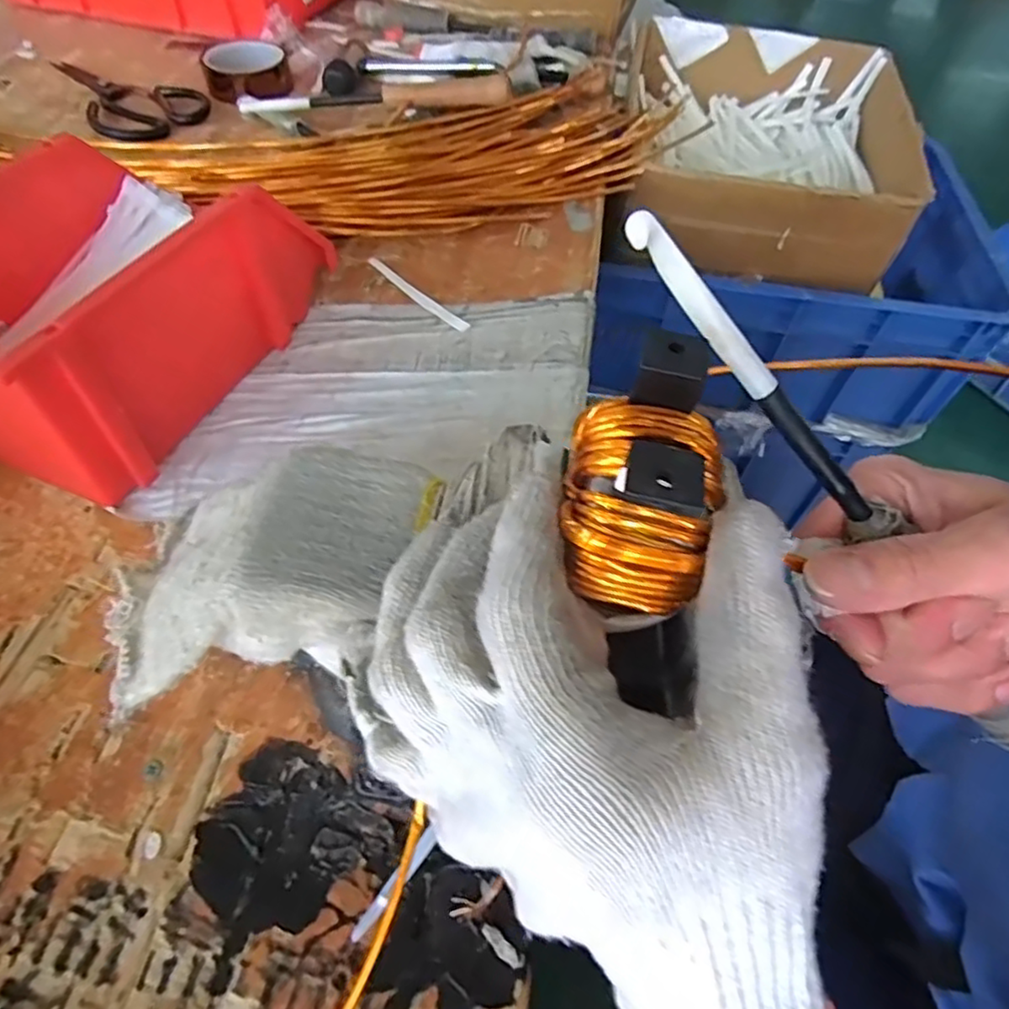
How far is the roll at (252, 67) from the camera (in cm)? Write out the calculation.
Edges: (202, 70), (290, 70)
True size parallel to the image plane ~ 9.7 cm
Apparent size = 290 - 202 = 88 px
Focal length ~ 650 px
Distance = focal length * true size / apparent size = 650 * 9.7 / 88 = 71.6 cm
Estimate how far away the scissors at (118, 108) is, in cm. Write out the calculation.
Edges: (51, 65), (208, 97)
True size parallel to the image plane ~ 17.4 cm
Apparent size = sqrt((208 - 51)**2 + (97 - 65)**2) = 160 px
Distance = focal length * true size / apparent size = 650 * 17.4 / 160 = 70.7 cm
